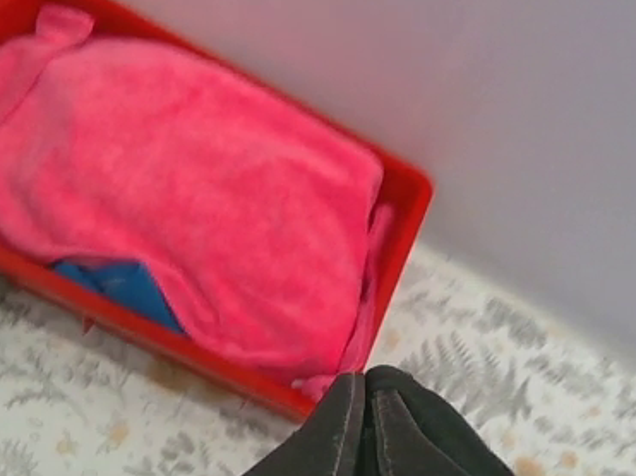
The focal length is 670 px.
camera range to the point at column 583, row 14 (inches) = 20
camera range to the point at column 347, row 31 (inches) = 24
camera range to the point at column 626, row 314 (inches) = 28
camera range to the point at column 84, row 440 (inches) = 21
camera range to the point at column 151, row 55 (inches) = 26
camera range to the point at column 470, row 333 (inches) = 28
